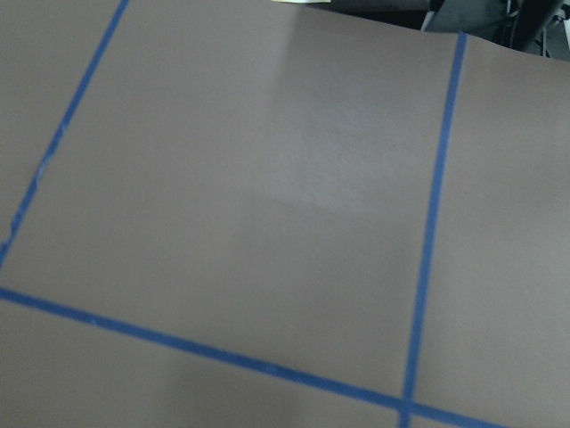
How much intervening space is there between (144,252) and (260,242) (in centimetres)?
11.6

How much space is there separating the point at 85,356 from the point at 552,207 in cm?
46.1

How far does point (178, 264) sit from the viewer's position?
1.322ft

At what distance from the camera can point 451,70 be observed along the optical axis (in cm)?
45.1

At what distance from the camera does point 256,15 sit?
1.615 feet

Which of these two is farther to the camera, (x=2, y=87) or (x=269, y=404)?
(x=2, y=87)

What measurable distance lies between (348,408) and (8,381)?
12.10 inches

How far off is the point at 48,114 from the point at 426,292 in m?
0.454

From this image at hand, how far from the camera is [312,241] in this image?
0.404 meters

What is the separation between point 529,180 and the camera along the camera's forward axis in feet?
1.327

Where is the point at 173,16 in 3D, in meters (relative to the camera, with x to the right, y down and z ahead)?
(-0.137, -0.238, 0.500)

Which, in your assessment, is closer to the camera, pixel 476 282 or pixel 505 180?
pixel 476 282

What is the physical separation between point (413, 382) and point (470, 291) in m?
0.097

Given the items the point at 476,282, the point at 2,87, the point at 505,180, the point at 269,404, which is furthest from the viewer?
the point at 2,87

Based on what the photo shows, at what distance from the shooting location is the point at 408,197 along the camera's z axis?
40.5 centimetres

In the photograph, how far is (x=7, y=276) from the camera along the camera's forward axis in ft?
1.355

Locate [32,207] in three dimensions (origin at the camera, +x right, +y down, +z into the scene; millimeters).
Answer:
(-269, -6, 437)

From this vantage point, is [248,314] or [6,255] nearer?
[248,314]

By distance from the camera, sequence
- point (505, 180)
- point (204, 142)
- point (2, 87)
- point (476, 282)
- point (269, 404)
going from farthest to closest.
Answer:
point (2, 87) → point (204, 142) → point (505, 180) → point (476, 282) → point (269, 404)

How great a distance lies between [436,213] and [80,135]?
39.3 centimetres

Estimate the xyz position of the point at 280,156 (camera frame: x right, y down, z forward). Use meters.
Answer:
(-0.006, -0.059, 0.436)

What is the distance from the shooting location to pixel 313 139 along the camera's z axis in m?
0.442

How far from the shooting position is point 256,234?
16.08 inches
